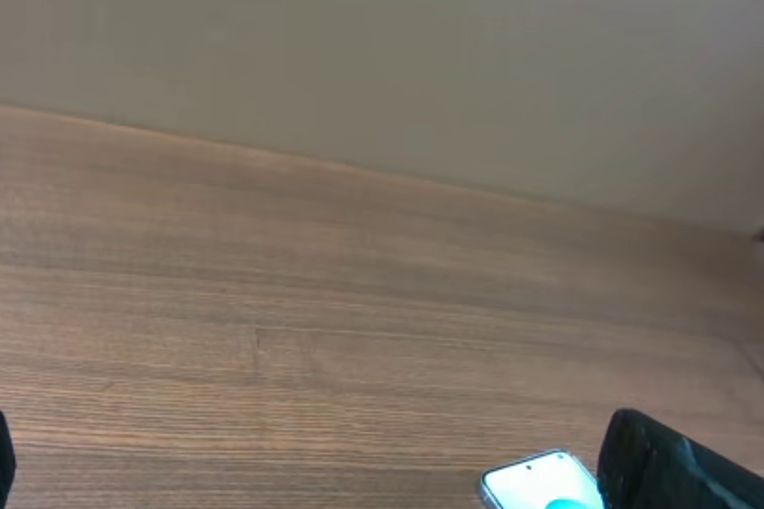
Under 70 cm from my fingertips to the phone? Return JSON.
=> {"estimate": true}
